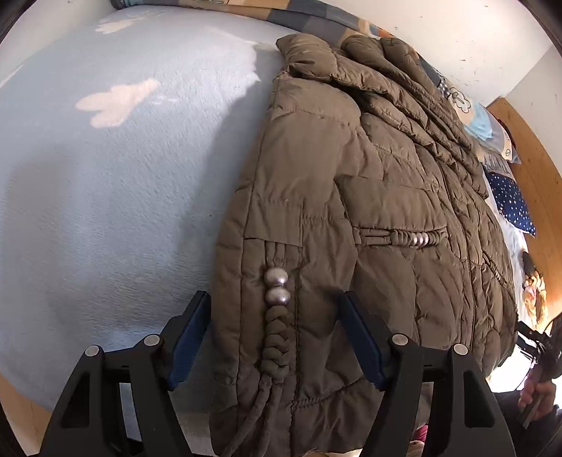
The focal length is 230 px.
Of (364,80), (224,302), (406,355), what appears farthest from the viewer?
(364,80)

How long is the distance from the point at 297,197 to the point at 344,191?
1.61 inches

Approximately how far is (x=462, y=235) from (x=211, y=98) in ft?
1.09

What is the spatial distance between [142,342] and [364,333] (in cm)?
8.6

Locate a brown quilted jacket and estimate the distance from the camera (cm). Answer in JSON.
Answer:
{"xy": [351, 211], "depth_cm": 14.8}

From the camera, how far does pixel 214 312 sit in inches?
3.92

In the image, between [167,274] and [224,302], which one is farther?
[167,274]

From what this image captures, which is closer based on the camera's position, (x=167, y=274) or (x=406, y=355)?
(x=406, y=355)

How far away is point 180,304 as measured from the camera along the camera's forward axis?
0.388 ft

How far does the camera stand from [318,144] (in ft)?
0.53

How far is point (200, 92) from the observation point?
0.20 m

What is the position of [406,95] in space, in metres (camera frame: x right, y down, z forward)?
(0.172, -0.182, 0.232)

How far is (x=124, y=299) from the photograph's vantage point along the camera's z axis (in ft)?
0.35

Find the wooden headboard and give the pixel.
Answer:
(545, 174)

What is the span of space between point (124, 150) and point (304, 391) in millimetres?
207

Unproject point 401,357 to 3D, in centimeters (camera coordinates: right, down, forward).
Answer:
(4.2, 4.4, 6.1)

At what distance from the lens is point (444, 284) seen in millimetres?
156

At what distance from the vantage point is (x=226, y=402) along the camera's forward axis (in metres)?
0.08

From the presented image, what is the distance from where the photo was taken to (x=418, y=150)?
25.6cm

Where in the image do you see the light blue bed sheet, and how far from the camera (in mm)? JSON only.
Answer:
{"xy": [114, 211], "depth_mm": 122}
